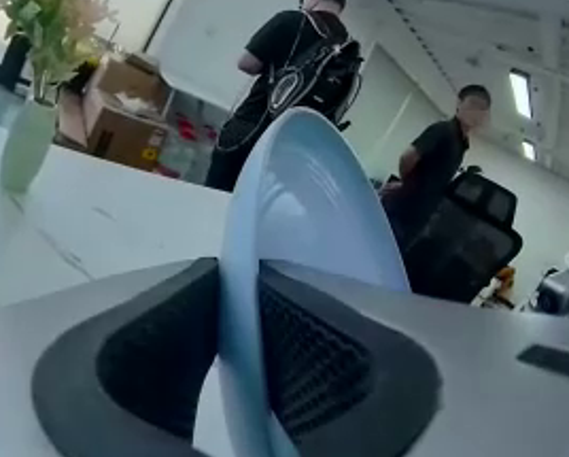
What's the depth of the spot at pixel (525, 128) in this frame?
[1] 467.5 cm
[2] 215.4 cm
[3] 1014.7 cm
[1]
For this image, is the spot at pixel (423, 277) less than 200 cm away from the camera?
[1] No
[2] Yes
[2]
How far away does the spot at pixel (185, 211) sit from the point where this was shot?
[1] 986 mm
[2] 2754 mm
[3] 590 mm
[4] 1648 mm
[3]
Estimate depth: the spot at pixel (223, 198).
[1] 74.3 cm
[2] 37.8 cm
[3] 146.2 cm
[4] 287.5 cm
[1]
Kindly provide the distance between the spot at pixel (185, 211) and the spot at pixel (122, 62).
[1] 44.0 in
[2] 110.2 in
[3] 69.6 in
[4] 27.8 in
[3]
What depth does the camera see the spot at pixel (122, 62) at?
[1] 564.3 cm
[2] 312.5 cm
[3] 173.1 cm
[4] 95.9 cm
[3]
